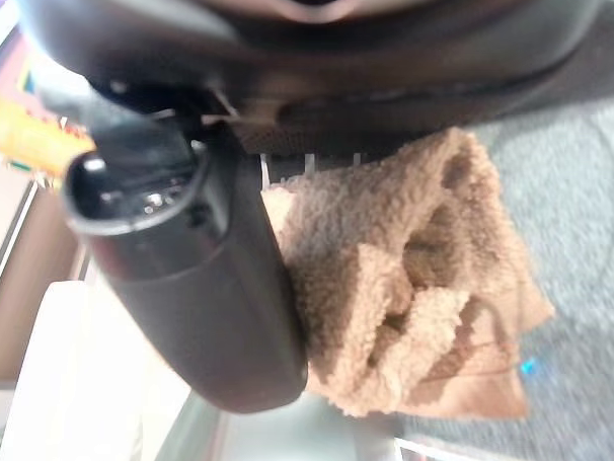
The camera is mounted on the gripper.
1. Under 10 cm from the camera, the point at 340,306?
Yes.
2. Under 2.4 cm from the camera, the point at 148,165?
No.
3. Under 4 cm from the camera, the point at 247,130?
No.
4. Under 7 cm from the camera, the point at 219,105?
Yes.
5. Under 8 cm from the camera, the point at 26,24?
Yes.
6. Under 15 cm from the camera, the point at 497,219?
Yes.
